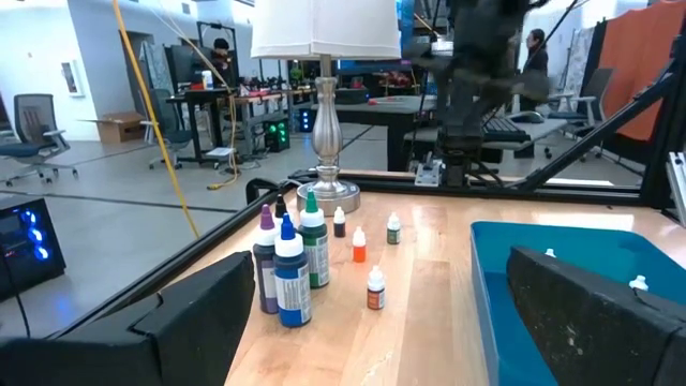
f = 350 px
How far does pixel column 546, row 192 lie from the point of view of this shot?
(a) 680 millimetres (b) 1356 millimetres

a

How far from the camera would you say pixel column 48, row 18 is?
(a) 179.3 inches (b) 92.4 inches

a

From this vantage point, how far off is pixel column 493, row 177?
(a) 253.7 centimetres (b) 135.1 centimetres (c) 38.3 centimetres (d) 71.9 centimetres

d

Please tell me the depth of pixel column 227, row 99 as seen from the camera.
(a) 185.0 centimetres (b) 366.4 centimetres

b

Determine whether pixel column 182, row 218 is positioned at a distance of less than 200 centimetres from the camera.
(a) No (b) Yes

a

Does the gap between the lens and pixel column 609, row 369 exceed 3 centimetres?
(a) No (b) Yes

b

